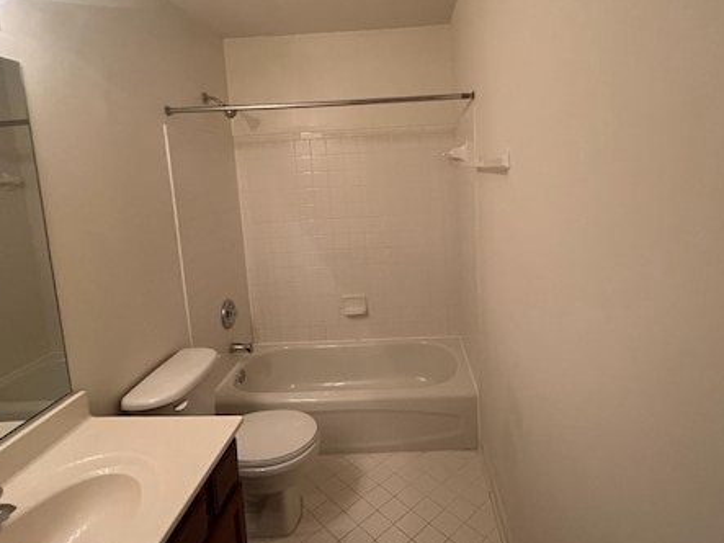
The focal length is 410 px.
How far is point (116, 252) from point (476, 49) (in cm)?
163

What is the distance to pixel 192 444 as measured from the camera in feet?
4.20

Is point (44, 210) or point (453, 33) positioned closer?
point (44, 210)

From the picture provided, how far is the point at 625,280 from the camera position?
64 centimetres

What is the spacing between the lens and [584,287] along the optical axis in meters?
0.79

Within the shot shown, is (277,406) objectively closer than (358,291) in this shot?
Yes

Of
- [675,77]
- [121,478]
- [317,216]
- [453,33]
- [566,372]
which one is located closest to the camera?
[675,77]

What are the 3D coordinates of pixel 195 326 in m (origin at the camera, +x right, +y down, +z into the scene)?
(-0.81, 0.25, 2.16)

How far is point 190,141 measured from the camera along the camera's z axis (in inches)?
84.0

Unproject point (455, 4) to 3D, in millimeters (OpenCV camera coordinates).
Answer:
(507, -1447, 2052)

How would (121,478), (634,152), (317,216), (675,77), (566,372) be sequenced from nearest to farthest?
(675,77) → (634,152) → (566,372) → (121,478) → (317,216)

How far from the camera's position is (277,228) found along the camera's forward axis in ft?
9.19

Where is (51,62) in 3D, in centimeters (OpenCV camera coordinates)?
(-96, -66, 130)

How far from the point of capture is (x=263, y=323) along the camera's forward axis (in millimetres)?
2939

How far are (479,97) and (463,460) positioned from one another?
6.04ft

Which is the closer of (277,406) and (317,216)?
(277,406)

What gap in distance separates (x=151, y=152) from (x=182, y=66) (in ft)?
1.91

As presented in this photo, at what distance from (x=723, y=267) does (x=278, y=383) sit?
2714mm

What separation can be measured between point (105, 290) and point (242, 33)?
5.79 feet

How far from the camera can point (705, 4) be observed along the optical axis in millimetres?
398

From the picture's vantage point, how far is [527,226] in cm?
113

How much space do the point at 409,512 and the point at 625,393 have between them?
159cm

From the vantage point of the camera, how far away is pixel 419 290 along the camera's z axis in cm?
278
